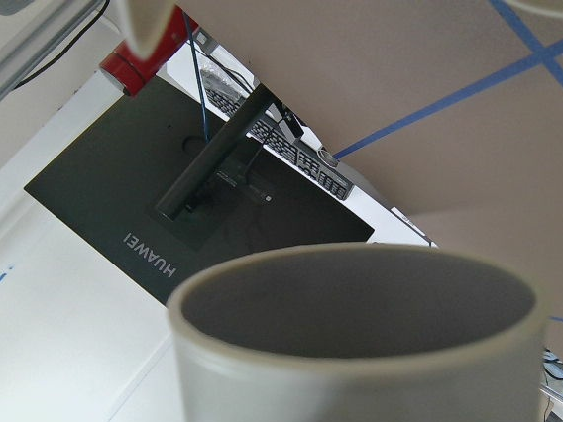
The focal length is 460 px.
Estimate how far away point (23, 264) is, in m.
2.234
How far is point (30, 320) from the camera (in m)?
2.239
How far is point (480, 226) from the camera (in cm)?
60.5
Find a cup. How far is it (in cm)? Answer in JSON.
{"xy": [354, 401], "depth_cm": 7.2}
